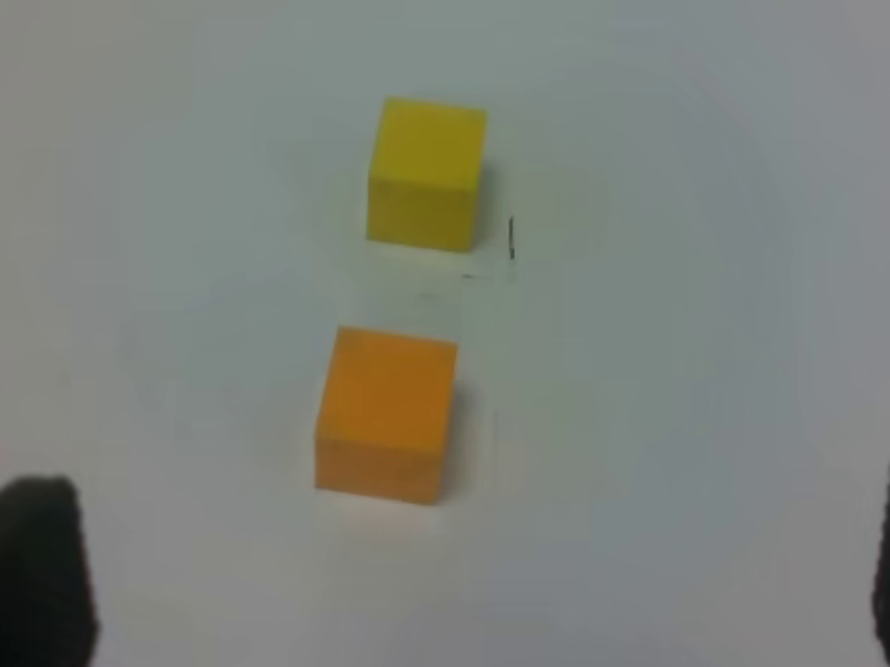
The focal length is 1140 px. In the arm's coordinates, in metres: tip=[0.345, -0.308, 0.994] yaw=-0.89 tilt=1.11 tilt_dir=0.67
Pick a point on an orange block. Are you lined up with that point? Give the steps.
Orange block: at (387, 393)
Where the gripper would land if lowered vertically: below the picture
Error right in the picture ≈ -0.004 m
Error up in the picture ≈ 0.146 m
Picture right, in the arm's axes = (cos(yaw), sin(yaw)) = (cos(-0.89), sin(-0.89)) = (0.629, -0.777)
Picture up, in the arm's axes = (-sin(yaw), cos(yaw)) = (0.777, 0.629)
Move = error right * picture right + error up * picture up = -0.004 * (0.629, -0.777) + 0.146 * (0.777, 0.629) = (0.111, 0.095) m
Target = tip + move = (0.345, -0.308) + (0.111, 0.095) = (0.456, -0.213) m
Length of the move = sqrt(0.111^2 + 0.095^2) = 0.146 m
Lined up (within 0.02 m)? 0.146 >= 0.02, so no
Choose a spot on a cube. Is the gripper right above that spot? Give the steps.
Cube: at (425, 171)
Where the gripper would land if lowered vertically: below the picture
Error right in the picture ≈ 0.009 m
Error up in the picture ≈ 0.238 m
Picture right, in the arm's axes = (cos(yaw), sin(yaw)) = (cos(-0.89), sin(-0.89)) = (0.629, -0.777)
Picture up, in the arm's axes = (-sin(yaw), cos(yaw)) = (0.777, 0.629)
Move = error right * picture right + error up * picture up = 0.009 * (0.629, -0.777) + 0.238 * (0.777, 0.629) = (0.191, 0.143) m
Target = tip + move = (0.345, -0.308) + (0.191, 0.143) = (0.536, -0.165) m
Length of the move = sqrt(0.191^2 + 0.143^2) = 0.239 m
Lined up (within 0.02 m)? 0.239 >= 0.02, so no
